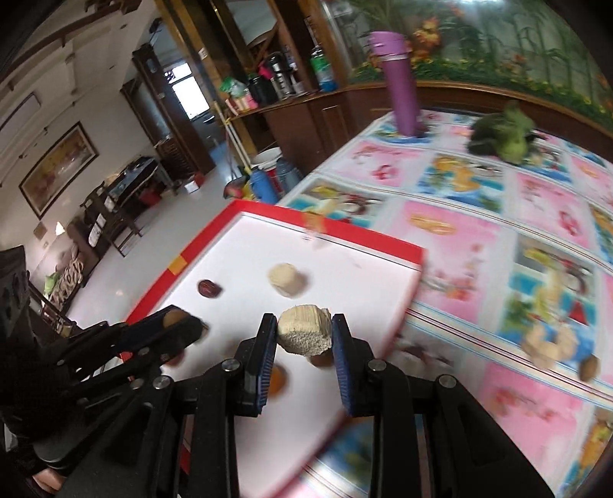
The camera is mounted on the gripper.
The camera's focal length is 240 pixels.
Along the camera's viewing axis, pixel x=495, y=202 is 8.4 in out.
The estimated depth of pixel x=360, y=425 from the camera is 5.2 in.
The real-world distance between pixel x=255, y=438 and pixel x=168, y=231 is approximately 104.7 in.
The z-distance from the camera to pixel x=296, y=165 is 65.7 in.
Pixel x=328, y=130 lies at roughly 51.5 in from the camera.
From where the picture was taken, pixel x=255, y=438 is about 5.5 in away.
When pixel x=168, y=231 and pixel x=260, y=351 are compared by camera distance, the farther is pixel x=168, y=231.
